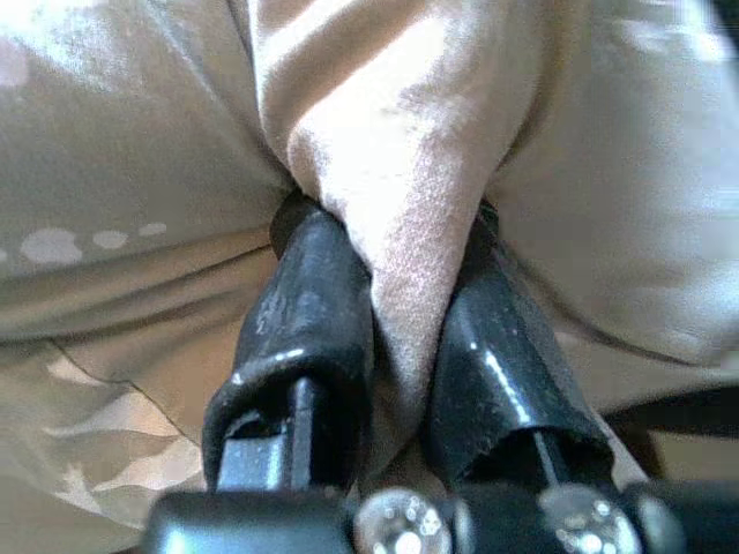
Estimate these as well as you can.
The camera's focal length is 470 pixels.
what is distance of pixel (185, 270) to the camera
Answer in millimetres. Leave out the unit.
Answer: 88
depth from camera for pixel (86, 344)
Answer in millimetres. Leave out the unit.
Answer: 98
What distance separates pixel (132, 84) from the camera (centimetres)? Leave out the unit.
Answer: 6.9
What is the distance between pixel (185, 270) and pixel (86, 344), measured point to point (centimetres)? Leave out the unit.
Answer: 3.2
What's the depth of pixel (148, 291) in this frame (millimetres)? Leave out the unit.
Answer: 91
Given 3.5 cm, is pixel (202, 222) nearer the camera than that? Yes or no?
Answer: no
